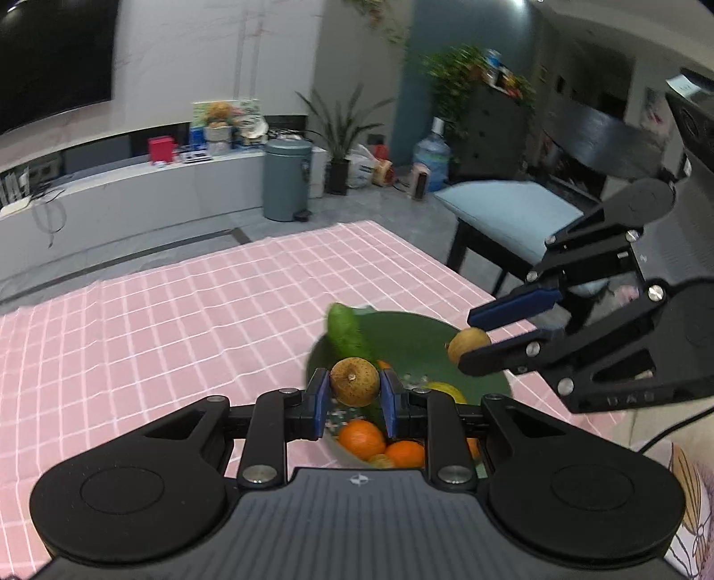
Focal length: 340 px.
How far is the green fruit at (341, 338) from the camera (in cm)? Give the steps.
Actual span ≈ 2.9 cm
Edge pixels: (331, 343), (361, 331)
Span in pixels = √((361 − 331)² + (343 − 331)²) = 32 px
Depth = focal length × actual span ÷ span in pixels = 340 × 2.9 ÷ 32 = 30.8 cm
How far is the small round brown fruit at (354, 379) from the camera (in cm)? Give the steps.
Actual span ≈ 2.4 cm
Edge pixels: (354, 357), (354, 407)
Span in pixels = 407 − 357 = 50 px
Depth = focal length × actual span ÷ span in pixels = 340 × 2.4 ÷ 50 = 16.3 cm
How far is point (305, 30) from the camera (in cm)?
146.2
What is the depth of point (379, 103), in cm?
200.7
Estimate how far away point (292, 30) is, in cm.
142.2
